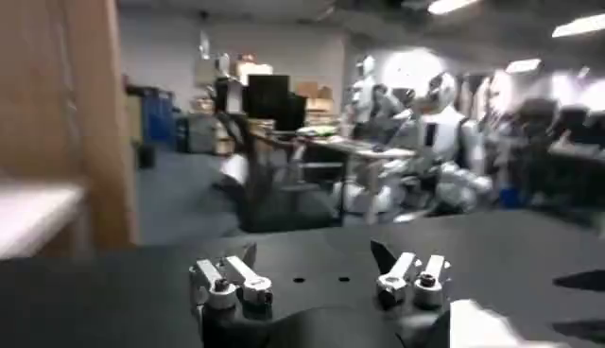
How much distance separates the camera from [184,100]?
6260 mm

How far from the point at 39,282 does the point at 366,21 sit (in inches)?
265.65

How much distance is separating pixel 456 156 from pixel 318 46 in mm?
4876

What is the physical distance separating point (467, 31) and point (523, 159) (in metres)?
3.650

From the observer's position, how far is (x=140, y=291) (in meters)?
0.416

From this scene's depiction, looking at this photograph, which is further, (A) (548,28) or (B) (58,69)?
(A) (548,28)

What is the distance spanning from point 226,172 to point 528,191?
3477 mm

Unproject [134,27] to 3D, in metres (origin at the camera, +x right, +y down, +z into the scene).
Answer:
(-3.186, -2.812, 5.953)

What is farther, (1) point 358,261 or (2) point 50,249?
(2) point 50,249

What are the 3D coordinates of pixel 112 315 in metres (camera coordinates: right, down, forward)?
(-0.223, 0.169, 0.369)

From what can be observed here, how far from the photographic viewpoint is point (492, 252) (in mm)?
556

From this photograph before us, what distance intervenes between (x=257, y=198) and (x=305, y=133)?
2.686 ft

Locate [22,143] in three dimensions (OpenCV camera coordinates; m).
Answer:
(-0.966, -0.107, 1.075)

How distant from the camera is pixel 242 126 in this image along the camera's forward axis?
1.643m

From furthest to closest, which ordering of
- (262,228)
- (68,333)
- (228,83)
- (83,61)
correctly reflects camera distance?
(228,83)
(262,228)
(83,61)
(68,333)

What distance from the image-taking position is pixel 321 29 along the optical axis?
20.179ft

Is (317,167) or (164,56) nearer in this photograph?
(317,167)

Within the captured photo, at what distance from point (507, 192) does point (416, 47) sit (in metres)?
3.719

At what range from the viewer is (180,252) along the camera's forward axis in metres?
0.522

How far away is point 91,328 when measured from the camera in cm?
34.7

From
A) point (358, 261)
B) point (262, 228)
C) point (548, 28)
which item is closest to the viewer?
point (358, 261)

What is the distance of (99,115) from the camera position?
0.950 metres

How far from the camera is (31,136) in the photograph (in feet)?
3.546
